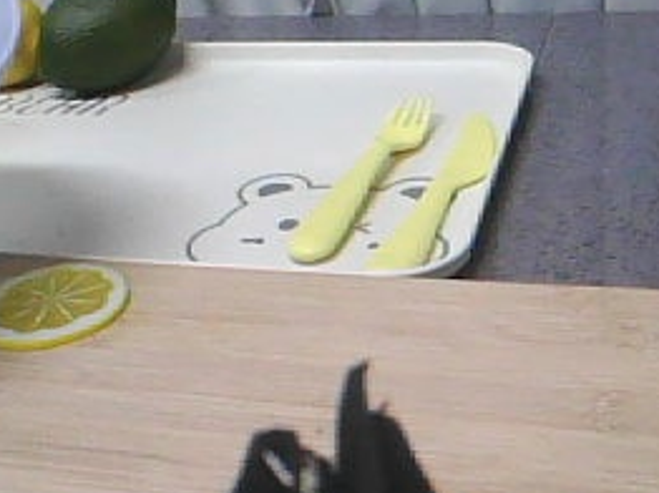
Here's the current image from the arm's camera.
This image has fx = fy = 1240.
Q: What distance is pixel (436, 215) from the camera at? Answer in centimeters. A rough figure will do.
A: 54
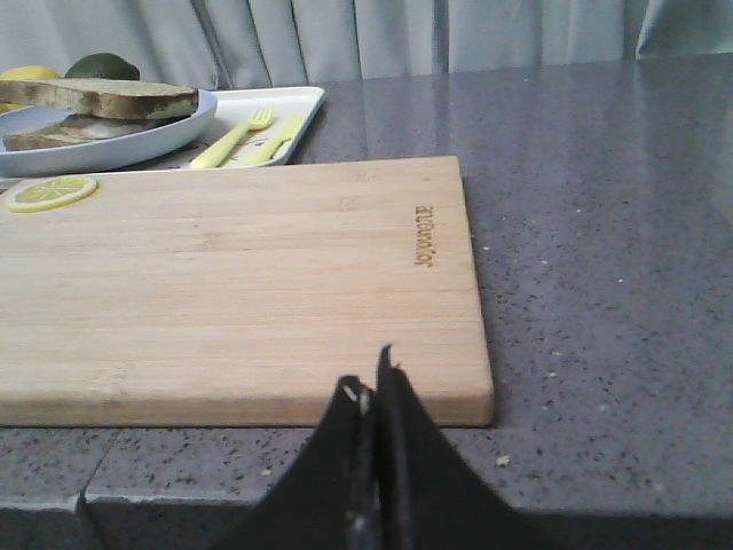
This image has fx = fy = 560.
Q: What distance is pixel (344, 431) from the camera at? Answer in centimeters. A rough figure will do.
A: 9
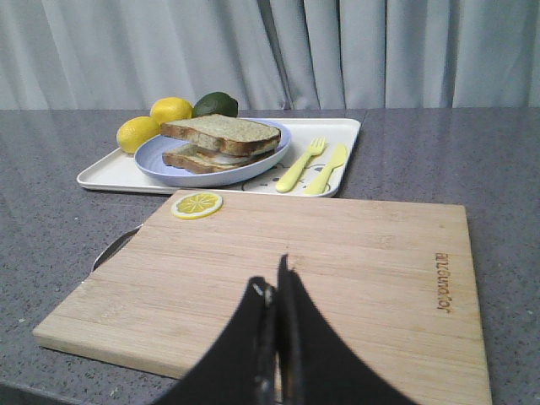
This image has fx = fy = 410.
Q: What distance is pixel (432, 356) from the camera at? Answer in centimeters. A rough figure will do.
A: 27
